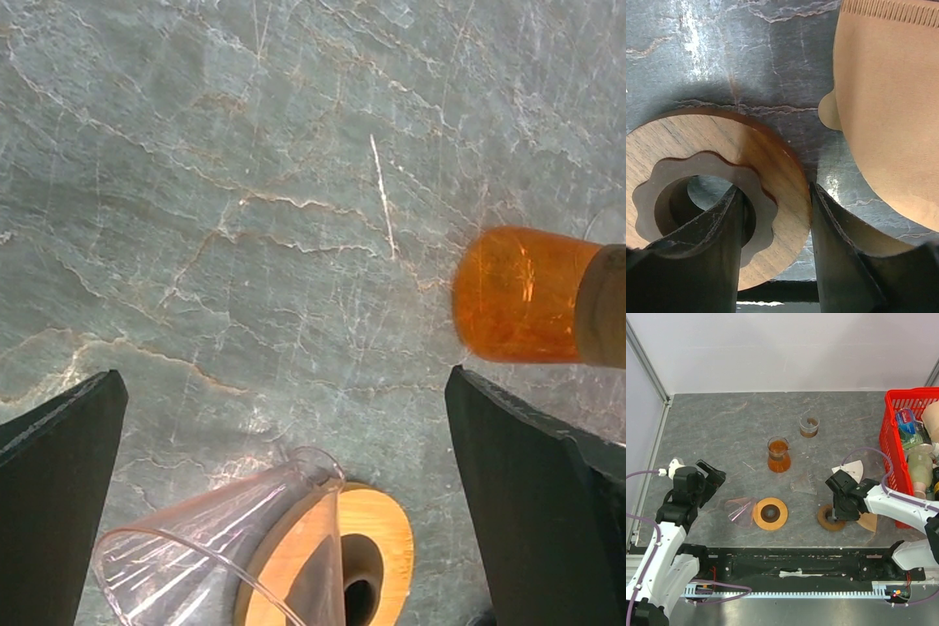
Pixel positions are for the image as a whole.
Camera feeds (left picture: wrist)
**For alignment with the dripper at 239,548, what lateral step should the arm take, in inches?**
Left 1.0 inches

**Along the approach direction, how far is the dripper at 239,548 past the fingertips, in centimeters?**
0.8 centimeters

